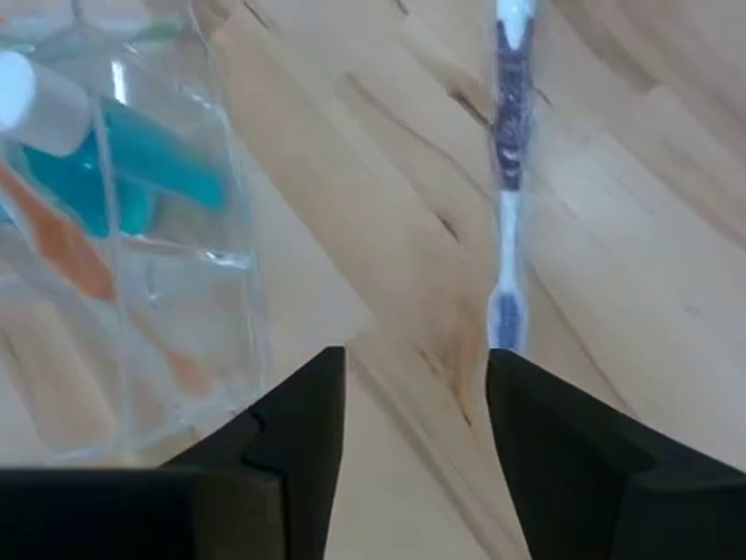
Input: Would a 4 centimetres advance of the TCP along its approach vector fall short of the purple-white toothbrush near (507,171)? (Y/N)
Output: Y
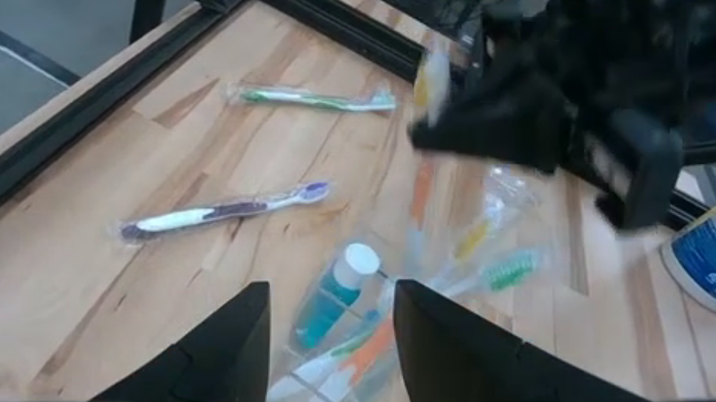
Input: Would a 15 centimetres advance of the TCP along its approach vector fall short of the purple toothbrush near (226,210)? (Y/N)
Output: Y
